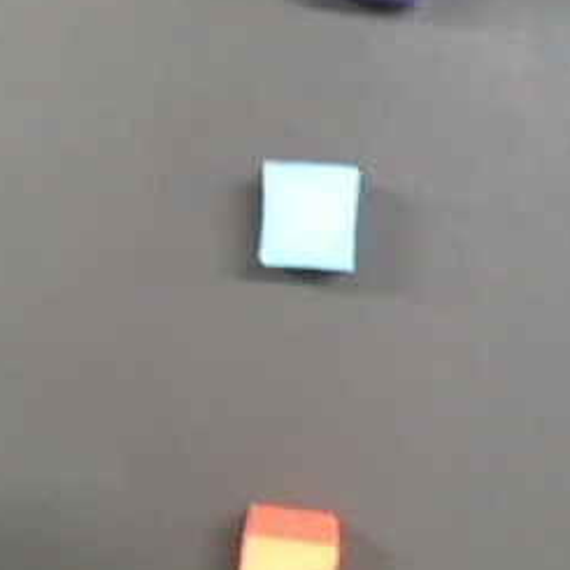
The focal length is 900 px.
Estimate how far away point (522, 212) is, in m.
0.60
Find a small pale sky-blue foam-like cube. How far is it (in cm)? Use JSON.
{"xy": [310, 196], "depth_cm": 54.9}
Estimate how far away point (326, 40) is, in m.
0.60
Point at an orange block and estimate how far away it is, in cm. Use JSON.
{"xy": [289, 545], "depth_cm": 57.5}
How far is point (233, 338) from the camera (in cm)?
62.5
